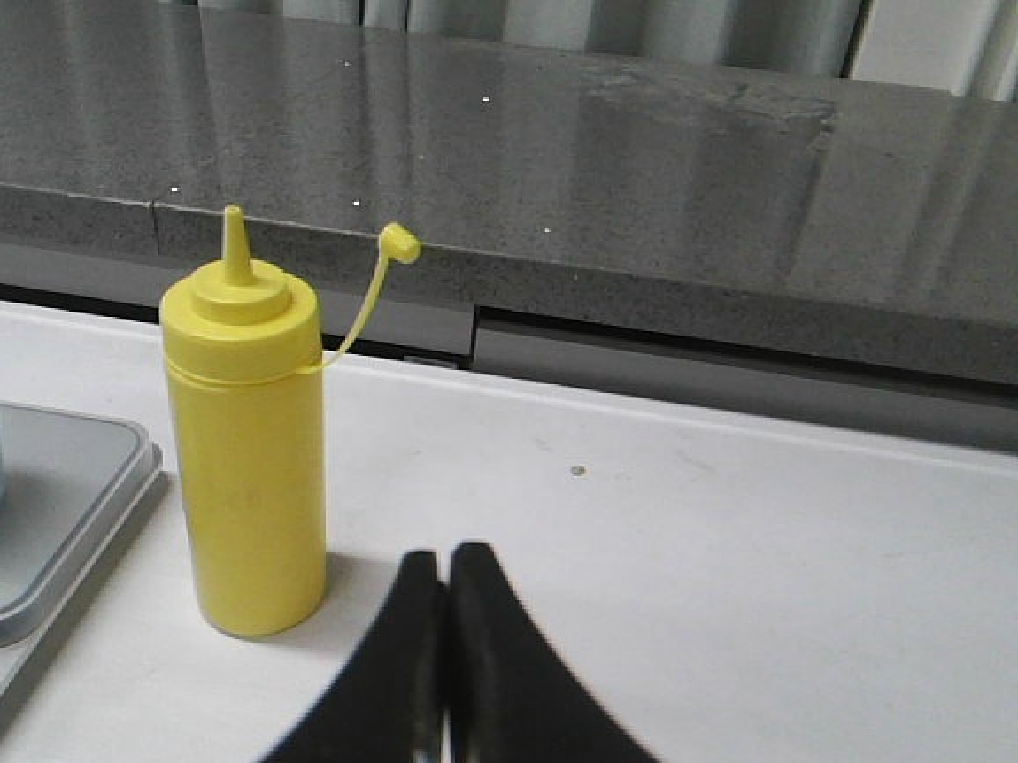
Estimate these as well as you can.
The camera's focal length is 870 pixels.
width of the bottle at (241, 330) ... 6 cm
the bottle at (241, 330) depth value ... 33 cm
